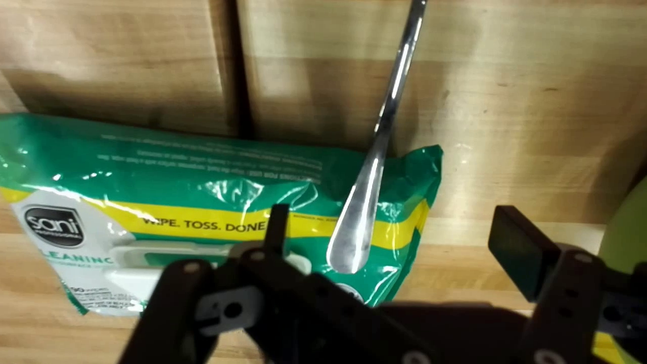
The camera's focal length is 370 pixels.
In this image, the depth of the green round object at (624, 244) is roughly 179 mm.
